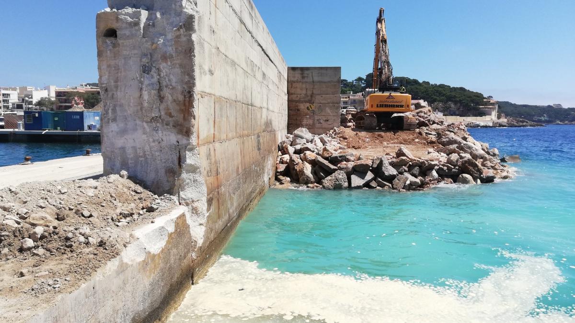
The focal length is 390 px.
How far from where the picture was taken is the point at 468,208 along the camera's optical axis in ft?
28.5

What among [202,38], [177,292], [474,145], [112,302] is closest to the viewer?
[112,302]

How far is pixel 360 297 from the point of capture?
4.09 meters

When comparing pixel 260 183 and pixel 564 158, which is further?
pixel 564 158

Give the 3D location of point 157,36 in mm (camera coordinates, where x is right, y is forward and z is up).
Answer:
(-1390, 4125, 1336)

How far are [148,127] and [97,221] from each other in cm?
136

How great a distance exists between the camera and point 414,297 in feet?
13.6

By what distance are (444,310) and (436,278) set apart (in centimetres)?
85

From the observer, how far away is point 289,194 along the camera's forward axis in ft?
31.7

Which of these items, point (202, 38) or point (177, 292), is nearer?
point (177, 292)

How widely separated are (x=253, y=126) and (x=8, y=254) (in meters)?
5.68

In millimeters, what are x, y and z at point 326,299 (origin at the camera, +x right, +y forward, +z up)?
(400, 4004, -1436)

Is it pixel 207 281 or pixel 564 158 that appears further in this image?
pixel 564 158

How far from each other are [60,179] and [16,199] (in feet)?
11.5

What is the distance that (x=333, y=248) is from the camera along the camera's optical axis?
18.8 feet

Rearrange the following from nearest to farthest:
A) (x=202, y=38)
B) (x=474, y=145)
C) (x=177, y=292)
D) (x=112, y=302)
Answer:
1. (x=112, y=302)
2. (x=177, y=292)
3. (x=202, y=38)
4. (x=474, y=145)

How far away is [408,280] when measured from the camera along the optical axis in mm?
4648

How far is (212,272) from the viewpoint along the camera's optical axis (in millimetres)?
4539

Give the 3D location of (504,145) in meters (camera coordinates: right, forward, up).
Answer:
(20.83, 37.09, 1.52)

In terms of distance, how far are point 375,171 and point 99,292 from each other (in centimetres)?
934

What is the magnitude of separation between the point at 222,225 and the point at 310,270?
1364 mm

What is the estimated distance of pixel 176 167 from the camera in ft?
13.5

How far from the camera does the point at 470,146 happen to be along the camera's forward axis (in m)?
14.7
